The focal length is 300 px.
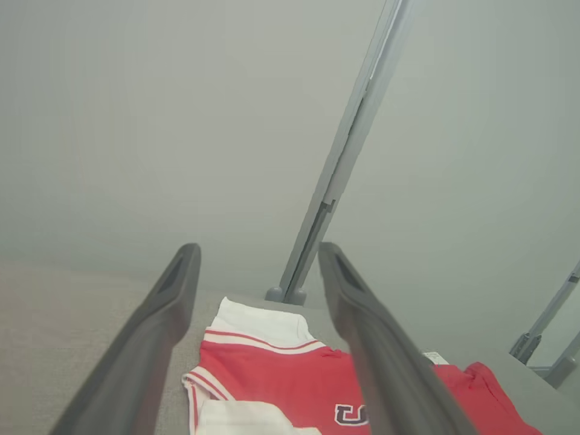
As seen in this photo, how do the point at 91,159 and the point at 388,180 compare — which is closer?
the point at 91,159

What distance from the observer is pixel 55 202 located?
54.2 cm

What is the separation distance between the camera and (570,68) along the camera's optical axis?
77.4 centimetres

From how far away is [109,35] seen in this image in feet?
1.547

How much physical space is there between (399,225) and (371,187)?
146 millimetres

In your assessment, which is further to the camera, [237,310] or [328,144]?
[328,144]

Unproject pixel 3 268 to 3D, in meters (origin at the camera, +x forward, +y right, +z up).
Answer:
(0.327, -0.349, -0.063)

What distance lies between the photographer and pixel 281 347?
350 millimetres

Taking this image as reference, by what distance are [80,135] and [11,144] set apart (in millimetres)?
120

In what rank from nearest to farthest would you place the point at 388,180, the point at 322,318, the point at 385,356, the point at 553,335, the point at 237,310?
the point at 385,356 → the point at 237,310 → the point at 322,318 → the point at 388,180 → the point at 553,335

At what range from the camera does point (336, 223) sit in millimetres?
766

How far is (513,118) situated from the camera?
2.570ft

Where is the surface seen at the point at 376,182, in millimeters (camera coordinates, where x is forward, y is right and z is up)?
(751, 208, 87)

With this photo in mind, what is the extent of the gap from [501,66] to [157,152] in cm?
80.4

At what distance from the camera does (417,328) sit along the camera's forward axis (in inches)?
38.20

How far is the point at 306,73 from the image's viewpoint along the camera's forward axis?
603 millimetres

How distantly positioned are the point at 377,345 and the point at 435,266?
0.937m

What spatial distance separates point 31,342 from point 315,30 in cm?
64.7

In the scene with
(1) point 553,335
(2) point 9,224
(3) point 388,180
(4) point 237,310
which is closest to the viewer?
(4) point 237,310

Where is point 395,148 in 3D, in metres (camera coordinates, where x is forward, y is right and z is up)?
(0.729, 0.246, 0.164)

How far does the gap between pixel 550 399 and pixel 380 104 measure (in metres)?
0.608

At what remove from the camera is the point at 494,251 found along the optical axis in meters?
0.951

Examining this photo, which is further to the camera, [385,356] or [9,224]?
[9,224]
